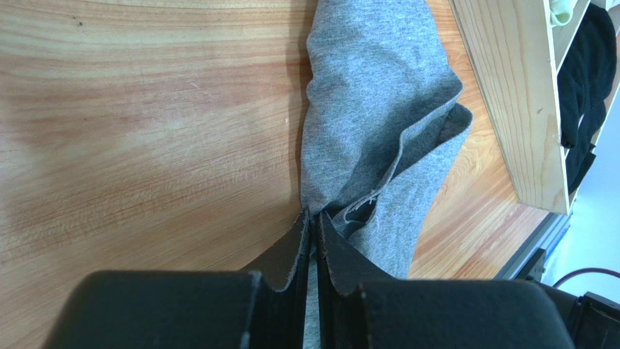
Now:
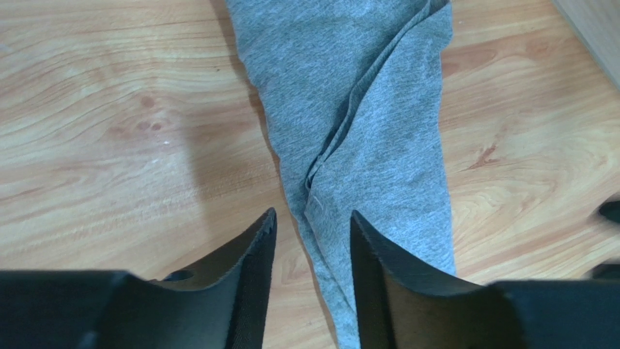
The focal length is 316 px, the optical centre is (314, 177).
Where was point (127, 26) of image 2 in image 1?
out of view
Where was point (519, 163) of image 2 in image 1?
hidden
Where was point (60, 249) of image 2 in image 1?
out of view
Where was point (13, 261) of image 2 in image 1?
out of view
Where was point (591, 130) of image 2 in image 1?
[470, 139]
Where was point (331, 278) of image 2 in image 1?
hidden
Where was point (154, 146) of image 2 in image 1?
out of view
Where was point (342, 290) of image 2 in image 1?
hidden
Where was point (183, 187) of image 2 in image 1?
[6, 228]
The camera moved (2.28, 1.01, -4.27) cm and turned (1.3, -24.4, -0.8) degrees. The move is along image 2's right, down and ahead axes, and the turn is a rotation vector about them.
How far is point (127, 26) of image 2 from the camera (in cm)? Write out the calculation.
In image 1: out of view, so can't triangulate
Depth ≈ 13.2 cm
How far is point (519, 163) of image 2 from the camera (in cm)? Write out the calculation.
In image 1: hidden, so can't triangulate
Depth ≈ 21.1 cm
